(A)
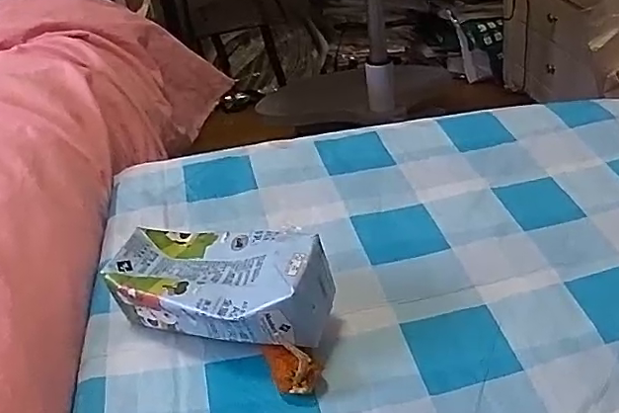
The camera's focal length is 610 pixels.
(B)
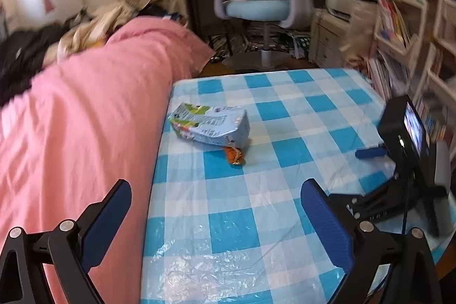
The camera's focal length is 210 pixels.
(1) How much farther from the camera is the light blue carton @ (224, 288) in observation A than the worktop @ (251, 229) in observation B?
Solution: 9.0 cm.
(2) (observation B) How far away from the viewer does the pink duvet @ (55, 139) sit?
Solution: 29.9 cm.
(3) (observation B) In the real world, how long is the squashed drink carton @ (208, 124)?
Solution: 13.0 cm.
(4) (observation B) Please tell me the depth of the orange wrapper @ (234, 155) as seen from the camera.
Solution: 30.4 cm.
